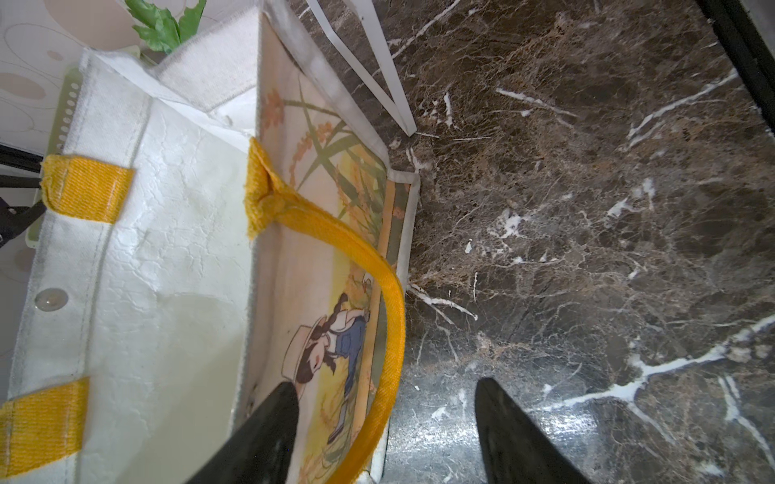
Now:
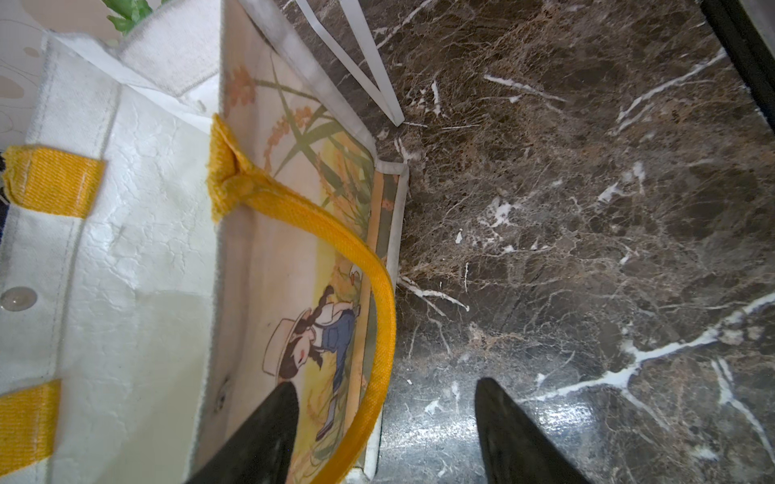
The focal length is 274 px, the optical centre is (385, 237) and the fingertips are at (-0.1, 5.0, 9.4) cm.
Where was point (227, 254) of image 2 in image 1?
[260, 268]
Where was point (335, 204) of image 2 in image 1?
[351, 214]
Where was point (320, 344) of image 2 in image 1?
[334, 350]
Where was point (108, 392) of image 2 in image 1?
[131, 391]
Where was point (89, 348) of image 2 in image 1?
[114, 348]
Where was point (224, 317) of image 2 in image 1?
[256, 327]
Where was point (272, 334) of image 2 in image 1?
[291, 340]
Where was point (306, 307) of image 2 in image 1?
[322, 314]
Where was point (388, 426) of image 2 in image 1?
[395, 430]
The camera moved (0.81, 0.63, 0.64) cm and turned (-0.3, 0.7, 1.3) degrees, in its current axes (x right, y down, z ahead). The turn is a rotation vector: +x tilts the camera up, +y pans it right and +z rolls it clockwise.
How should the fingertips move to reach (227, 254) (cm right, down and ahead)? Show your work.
In image 1: (260, 268)
Lens distortion: small
Without the rotation = (260, 268) rotated by (0.3, -0.7, -1.3) degrees = (257, 270)
Disparity in x = 257 - 227 = 30 px
Pixels from centre = 257 - 385 = -128 px
Depth = (focal length × move right - pixels from centre × move ahead) / disparity = (274 × 0.81 - (-128) × 0.64) / 30 = (221.94 - (-81.92)) / 30 = 303.86 / 30 = 10.1 cm
Right of the camera = (x - centre x) × depth / focal length = (227 - 385) × 10.1 / 274 = -5.8 cm
Down from the camera = (y - centre y) × depth / focal length = (254 - 237) × 10.1 / 274 = 0.6 cm
From the fingertips = (right, down, depth) - fingertips = (-5.8, 0.6, 10.1) - (-0.1, 5.0, 9.4) = (-5.7, -4.4, 0.7) cm
Is that point where the fingertips would close? no
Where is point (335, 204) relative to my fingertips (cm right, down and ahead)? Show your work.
In image 1: (351, 214)
Lens distortion: small
Without the rotation = (351, 214) rotated by (0.3, -0.7, -1.3) degrees = (347, 213)
Disparity in x = 347 - 335 = 12 px
Pixels from centre = 347 - 385 = -38 px
Depth = (focal length × move right - pixels from centre × move ahead) / disparity = (274 × 0.81 - (-38) × 0.64) / 12 = (221.94 - (-24.32)) / 12 = 246.26 / 12 = 20.5 cm
Right of the camera ≈ -3.7 cm
Down from the camera ≈ -2.3 cm
From the fingertips = (right, down, depth) - fingertips = (-3.7, -2.3, 20.5) - (-0.1, 5.0, 9.4) = (-3.6, -7.3, 11.1) cm
Is that point where the fingertips would close? no
